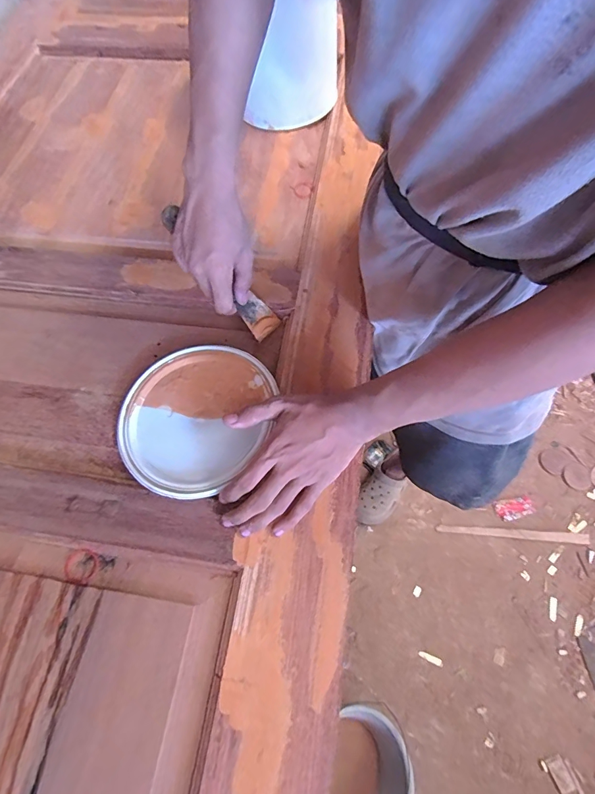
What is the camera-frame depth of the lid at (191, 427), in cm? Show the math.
Edges: (116, 423), (270, 423)
Physical size across the line of sight ≈ 17.1 cm
Size in the image = 270 - 116 = 154 px
Focal length ≈ 390 px
Distance = focal length · physical size / size in the image = 390 · 17.1 / 154 = 43.3 cm
